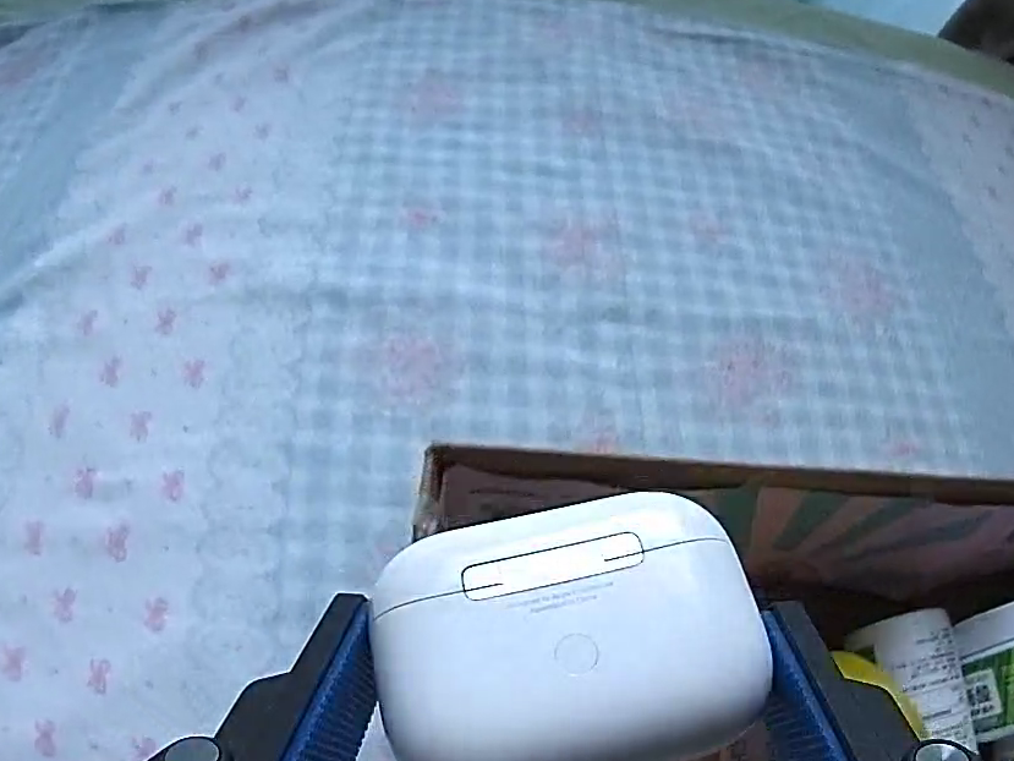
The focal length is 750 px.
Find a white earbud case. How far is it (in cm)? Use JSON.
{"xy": [566, 647], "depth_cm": 9.2}
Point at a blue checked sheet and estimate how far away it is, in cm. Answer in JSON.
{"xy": [22, 366], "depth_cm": 31.8}
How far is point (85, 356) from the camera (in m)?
0.328
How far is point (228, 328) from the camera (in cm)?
34.9
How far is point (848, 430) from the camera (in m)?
0.372
